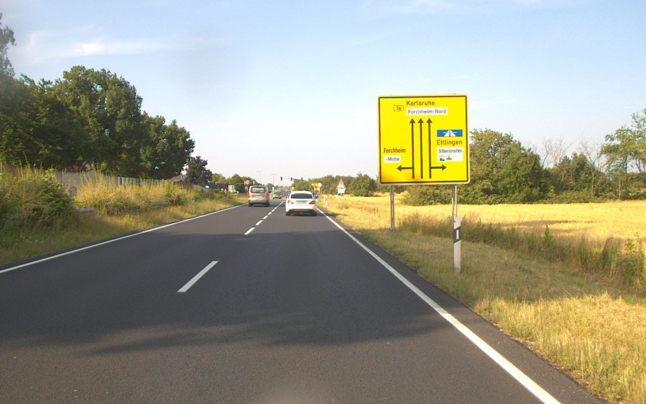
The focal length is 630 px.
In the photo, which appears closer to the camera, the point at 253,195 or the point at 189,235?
the point at 189,235

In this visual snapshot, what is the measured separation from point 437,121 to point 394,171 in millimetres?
2470

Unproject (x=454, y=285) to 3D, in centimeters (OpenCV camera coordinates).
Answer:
(203, 123, 976)

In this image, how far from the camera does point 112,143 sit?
7266 centimetres

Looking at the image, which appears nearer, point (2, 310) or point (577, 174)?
point (2, 310)

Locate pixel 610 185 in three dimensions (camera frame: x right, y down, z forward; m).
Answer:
(31.34, -1.72, 68.67)

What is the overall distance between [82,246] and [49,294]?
765 centimetres

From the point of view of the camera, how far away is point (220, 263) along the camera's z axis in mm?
12718

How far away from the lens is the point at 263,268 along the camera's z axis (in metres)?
12.0

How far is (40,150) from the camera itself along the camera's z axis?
200 ft

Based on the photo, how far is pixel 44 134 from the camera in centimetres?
6070

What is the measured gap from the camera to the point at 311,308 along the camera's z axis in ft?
27.1

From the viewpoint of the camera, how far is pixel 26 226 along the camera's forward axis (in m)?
18.1

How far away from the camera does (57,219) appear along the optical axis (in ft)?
62.4

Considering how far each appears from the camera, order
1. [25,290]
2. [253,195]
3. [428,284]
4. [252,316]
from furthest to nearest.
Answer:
[253,195] > [428,284] > [25,290] > [252,316]

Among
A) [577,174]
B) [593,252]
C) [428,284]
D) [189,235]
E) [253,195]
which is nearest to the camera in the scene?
[428,284]

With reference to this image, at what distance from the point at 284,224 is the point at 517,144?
44193 mm

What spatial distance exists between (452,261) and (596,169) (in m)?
66.6

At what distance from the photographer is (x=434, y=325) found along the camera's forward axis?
7175 mm

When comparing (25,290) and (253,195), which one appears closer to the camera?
(25,290)

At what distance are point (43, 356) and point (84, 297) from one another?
3.15 metres

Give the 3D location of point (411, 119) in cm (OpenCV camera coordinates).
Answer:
(338, -301, 2390)

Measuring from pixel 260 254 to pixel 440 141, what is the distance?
11.4m
